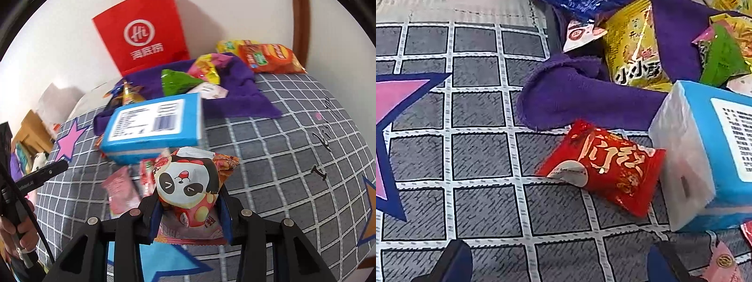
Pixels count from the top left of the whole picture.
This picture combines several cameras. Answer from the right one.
Based on the photo, the length of the red sachet at (608, 168) is estimated at 7 centimetres.
Measured across, the red sachet at (608, 168) comes to 4 centimetres.
Judging by eye, the red sachet at (608, 168) is 19 centimetres from the camera.
